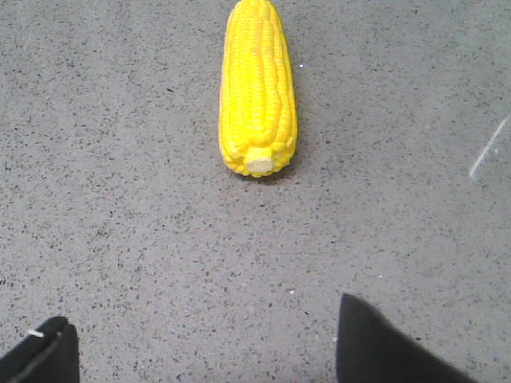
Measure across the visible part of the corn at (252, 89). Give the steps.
Physical size ≈ 5.0 cm
Edge pixels: (220, 89), (294, 89)
Size in the image = 294 - 220 = 74 px
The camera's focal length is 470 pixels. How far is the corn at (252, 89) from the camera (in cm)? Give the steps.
Distance from the camera = focal length × physical size / size in the image = 470 × 5.0 / 74 = 31.8 cm
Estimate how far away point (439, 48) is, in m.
0.387
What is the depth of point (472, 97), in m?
0.357
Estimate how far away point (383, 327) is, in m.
0.100
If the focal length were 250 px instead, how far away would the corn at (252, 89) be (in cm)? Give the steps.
Distance from the camera = focal length × physical size / size in the image = 250 × 5.0 / 74 = 16.9 cm
